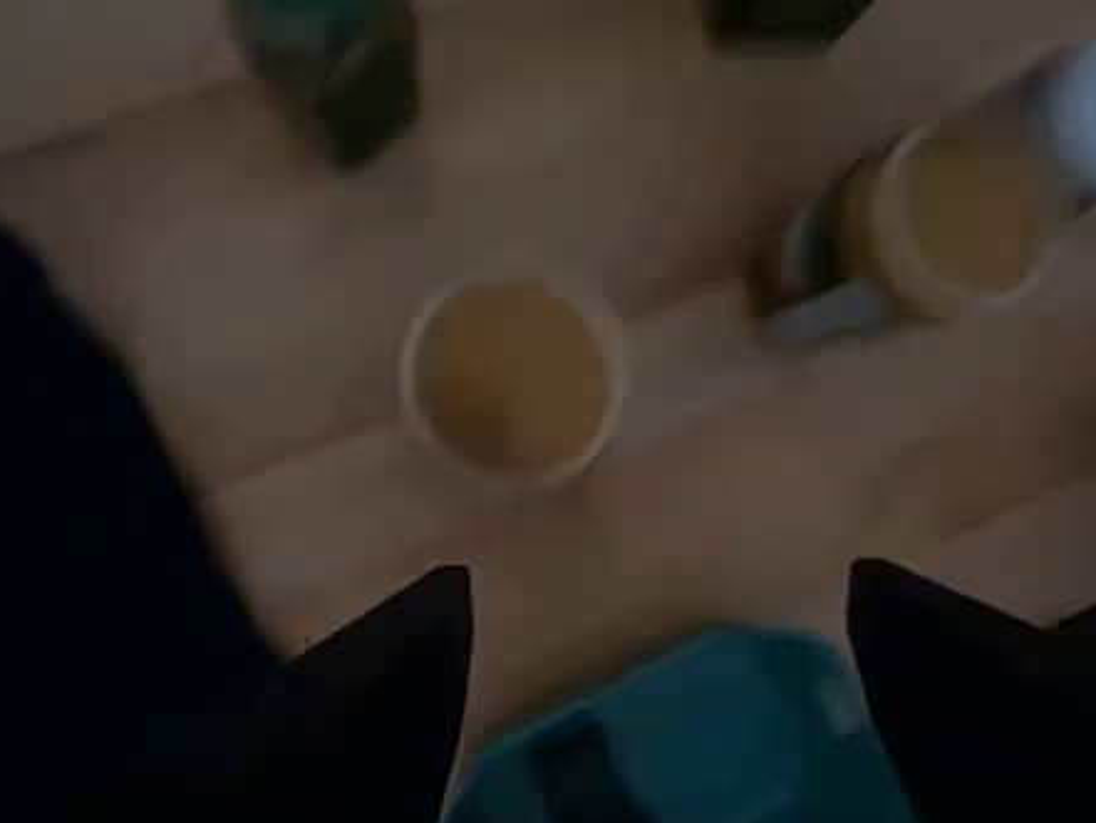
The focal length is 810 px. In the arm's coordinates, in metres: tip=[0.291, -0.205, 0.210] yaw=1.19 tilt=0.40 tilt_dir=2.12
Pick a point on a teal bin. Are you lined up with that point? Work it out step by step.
Teal bin: at (700, 782)
Spot straight below the gripper: (486, 485)
Gap right in the picture ≈ 0.085 m
Gap up in the picture ≈ -0.123 m
Picture right, in the arm's axes = (cos(yaw), sin(yaw)) = (cos(1.19), sin(1.19)) = (0.372, 0.928)
Picture up, in the arm's axes = (-sin(yaw), cos(yaw)) = (-0.928, 0.372)
Move = gap right · picture right + gap up · picture up = 0.085 · (0.372, 0.928) + (-0.123) · (-0.928, 0.372) = (0.146, 0.033) m
Target = tip + move = (0.291, -0.205) + (0.146, 0.033) = (0.437, -0.172) m
Length of the move = √(0.146² + 0.033²) = 0.150 m
Lined up (within 0.02 m)? 0.150 ≥ 0.02, so no
